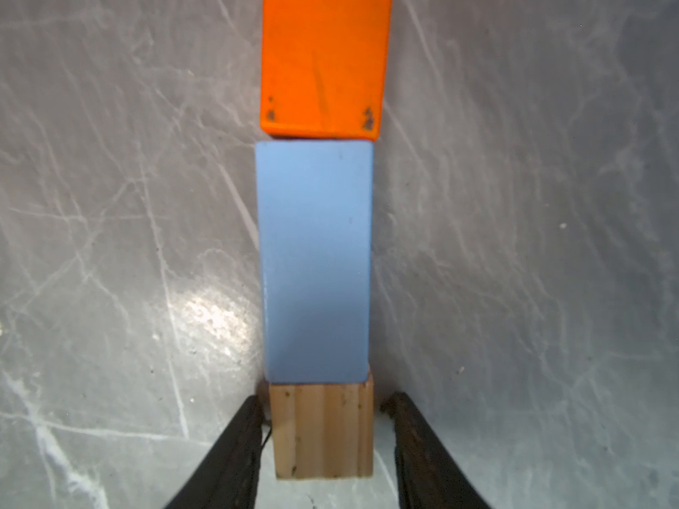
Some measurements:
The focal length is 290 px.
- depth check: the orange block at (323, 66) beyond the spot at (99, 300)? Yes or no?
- No
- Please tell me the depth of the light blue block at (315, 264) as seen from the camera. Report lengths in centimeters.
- That's 7.3 centimeters.
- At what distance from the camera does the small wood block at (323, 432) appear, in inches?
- 3.3 inches, roughly.
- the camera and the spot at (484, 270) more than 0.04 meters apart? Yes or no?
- Yes
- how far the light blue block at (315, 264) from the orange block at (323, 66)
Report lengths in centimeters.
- Around 4.4 centimeters, point to point.
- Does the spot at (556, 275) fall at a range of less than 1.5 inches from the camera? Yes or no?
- No
